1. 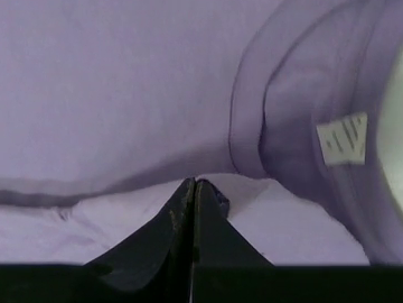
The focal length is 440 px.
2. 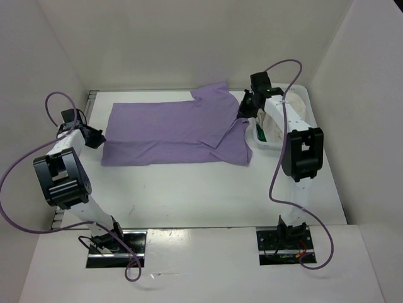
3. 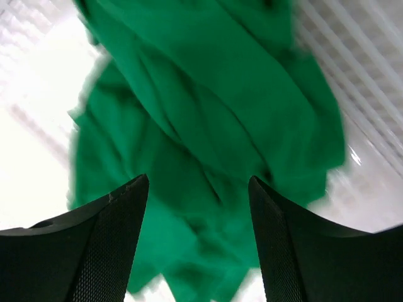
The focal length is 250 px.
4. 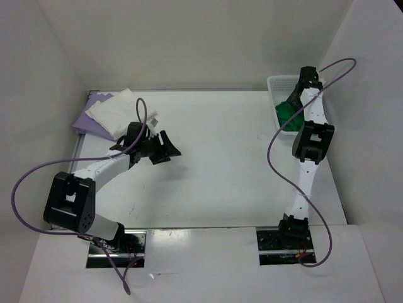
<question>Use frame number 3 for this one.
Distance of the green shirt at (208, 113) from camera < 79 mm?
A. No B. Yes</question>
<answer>A.</answer>
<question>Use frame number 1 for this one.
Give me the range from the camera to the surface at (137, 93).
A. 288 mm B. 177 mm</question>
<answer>A.</answer>
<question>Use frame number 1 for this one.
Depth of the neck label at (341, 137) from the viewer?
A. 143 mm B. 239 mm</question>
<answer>B.</answer>
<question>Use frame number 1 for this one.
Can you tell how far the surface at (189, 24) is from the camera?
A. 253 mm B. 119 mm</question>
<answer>A.</answer>
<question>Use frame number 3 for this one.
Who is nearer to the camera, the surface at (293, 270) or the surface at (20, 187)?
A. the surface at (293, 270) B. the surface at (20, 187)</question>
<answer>A.</answer>
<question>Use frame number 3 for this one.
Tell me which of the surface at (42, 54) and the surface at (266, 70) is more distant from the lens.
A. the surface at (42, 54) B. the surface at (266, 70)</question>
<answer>A.</answer>
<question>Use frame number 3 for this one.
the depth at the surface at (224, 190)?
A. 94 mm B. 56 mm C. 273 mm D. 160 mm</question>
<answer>D.</answer>
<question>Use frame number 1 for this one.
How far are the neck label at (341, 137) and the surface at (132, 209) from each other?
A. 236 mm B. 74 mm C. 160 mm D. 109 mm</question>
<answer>C.</answer>
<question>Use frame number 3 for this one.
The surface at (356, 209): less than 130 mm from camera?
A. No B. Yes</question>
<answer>A.</answer>
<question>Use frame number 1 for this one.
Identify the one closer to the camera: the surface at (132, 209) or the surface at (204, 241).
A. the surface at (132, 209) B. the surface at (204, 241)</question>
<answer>B.</answer>
